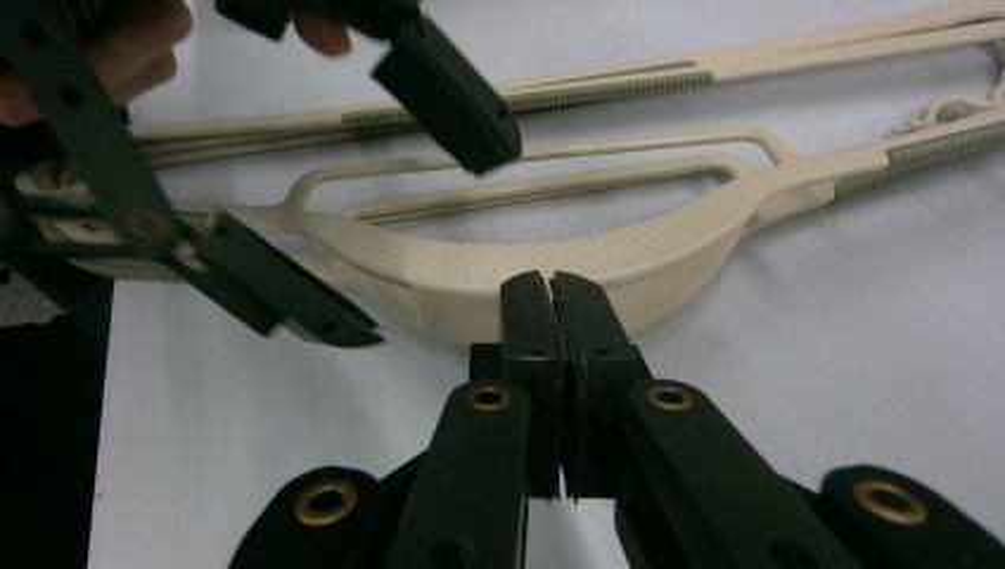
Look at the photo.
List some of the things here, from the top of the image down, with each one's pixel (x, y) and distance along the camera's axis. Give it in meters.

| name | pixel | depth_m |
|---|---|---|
| beige plastic clothes hanger | [961, 22] | 0.224 |
| beige plastic clothes hanger | [650, 271] | 0.131 |

